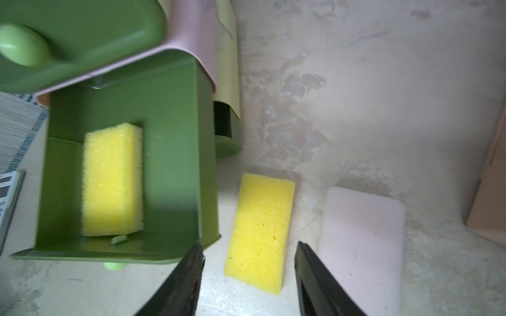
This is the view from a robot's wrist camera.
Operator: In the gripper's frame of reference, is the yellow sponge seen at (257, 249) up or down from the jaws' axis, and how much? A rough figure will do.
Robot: 10 centimetres down
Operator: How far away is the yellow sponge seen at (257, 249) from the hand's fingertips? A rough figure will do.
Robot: ~12 centimetres
